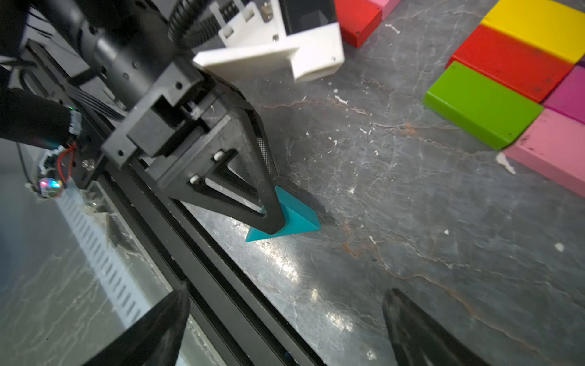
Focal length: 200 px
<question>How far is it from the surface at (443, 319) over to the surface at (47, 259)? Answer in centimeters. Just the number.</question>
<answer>45.1</answer>
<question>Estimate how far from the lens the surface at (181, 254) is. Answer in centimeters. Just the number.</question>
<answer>21.2</answer>
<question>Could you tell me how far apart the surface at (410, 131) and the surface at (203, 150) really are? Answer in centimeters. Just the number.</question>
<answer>15.6</answer>
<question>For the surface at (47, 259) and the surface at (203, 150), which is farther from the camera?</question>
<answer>surface at (47, 259)</answer>
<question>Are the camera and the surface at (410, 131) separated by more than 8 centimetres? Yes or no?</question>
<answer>yes</answer>
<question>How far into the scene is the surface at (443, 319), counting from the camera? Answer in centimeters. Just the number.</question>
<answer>13.8</answer>
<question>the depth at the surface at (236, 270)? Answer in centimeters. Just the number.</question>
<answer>19.3</answer>
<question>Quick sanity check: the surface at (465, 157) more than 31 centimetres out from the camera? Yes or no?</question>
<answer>no</answer>
